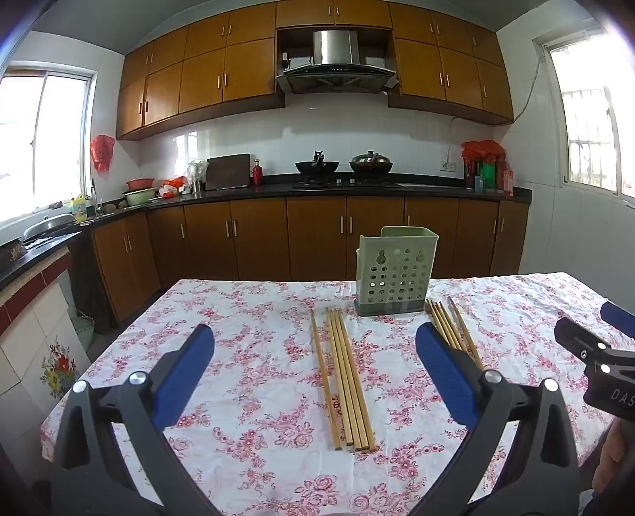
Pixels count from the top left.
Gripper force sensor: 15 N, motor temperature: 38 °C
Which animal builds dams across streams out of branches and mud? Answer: The beaver
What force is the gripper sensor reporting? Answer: 15 N
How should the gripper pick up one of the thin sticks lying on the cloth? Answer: Close the jaws gently around the middle of a single stick and lift it slowly so it doesn't snap or drag the others along.
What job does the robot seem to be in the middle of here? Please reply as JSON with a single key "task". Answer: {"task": "putting chopsticks into a holder"}
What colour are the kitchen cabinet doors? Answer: The cabinet doors are brown.
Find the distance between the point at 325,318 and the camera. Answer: Approx. 406 millimetres.
